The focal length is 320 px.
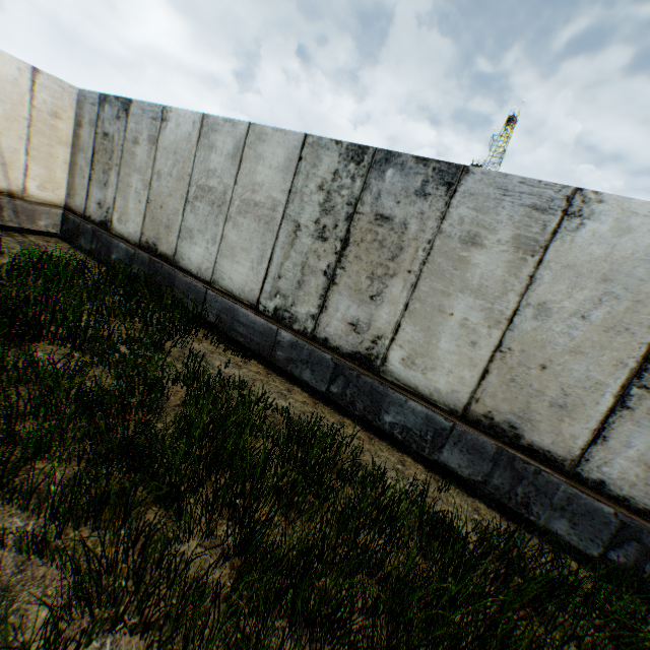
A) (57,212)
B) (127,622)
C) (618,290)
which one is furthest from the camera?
(57,212)

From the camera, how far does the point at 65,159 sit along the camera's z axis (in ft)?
27.5

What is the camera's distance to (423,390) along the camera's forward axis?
14.5 ft

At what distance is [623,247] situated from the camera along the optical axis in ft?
10.9

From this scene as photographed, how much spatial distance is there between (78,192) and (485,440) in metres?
10.6

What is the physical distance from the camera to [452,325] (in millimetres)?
4176

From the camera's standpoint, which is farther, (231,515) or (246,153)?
(246,153)

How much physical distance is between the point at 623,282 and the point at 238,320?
5.34m

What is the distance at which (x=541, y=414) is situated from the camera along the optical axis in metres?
3.77

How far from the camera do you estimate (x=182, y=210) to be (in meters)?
6.52

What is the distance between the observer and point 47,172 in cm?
820

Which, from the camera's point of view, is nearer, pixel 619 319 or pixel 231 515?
pixel 231 515

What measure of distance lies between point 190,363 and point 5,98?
7880mm

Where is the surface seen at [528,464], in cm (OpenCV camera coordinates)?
(240, 165, 384)

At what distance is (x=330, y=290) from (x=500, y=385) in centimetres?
262

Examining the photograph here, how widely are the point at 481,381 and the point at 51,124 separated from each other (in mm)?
10950

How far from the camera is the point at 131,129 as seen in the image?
7141 mm

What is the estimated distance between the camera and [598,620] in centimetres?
250

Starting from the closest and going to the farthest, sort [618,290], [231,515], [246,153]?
[231,515], [618,290], [246,153]

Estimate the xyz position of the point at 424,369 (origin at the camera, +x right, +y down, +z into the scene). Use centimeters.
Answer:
(134, 60, 439)

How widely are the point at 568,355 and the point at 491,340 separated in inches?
30.6

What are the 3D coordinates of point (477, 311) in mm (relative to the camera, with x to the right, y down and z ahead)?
(1892, -170, 4023)

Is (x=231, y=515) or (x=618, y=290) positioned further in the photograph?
(x=618, y=290)
